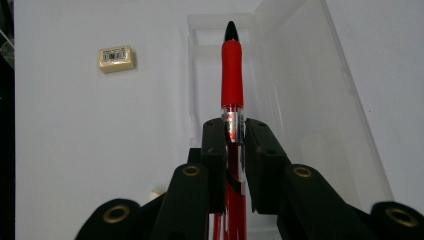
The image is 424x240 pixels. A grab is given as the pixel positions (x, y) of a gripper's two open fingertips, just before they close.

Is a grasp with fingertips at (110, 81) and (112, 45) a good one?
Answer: Yes

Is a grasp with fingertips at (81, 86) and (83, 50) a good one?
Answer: No

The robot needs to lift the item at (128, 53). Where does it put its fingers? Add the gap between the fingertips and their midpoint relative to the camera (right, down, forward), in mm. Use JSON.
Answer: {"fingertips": [[116, 45], [119, 79]], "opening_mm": 45, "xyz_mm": [-99, -61, 228]}

